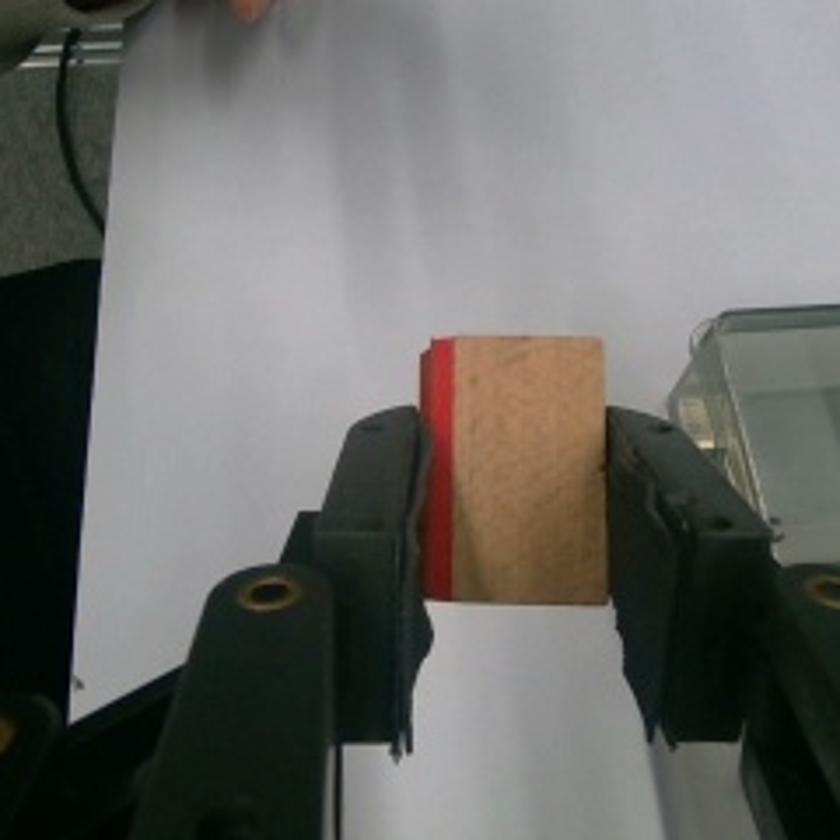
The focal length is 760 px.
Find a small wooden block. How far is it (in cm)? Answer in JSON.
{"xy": [512, 390], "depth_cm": 8.5}
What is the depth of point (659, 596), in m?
0.072
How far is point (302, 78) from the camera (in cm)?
24.4
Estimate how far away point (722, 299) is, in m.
0.216
